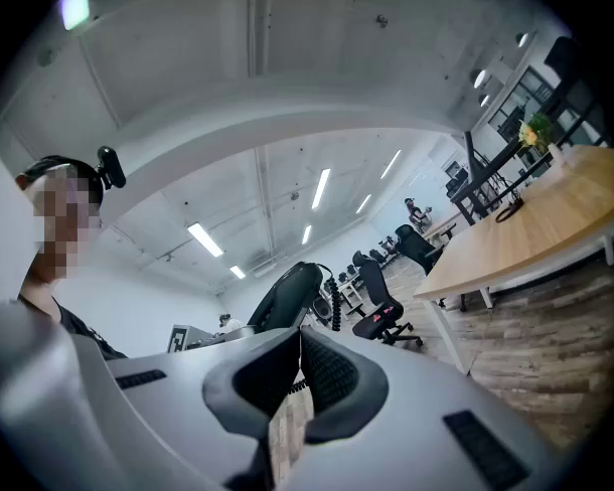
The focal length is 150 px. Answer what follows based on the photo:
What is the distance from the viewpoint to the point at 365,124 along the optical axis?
4.507ft

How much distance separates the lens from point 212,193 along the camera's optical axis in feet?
7.81

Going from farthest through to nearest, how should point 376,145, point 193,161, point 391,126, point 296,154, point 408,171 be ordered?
point 408,171, point 376,145, point 296,154, point 391,126, point 193,161

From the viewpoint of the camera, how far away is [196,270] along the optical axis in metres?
3.63

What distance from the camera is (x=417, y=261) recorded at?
1.56 m

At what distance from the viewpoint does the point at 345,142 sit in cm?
354.0

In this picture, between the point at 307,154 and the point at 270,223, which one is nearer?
the point at 307,154

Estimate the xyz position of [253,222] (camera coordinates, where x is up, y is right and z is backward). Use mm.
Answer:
(596, -1399, -3809)

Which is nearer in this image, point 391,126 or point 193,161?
point 193,161

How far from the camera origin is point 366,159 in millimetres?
4704

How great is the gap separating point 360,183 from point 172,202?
5.97 m

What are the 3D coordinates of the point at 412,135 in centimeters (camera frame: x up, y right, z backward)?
(373.3, 354.6, -393.3)

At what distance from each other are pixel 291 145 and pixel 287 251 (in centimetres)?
391.5

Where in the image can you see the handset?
(282,293)

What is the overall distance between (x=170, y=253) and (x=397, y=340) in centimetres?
368.6

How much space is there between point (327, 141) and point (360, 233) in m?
4.09

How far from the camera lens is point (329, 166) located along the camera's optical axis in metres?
3.97

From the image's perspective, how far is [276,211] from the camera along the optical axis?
13.482ft
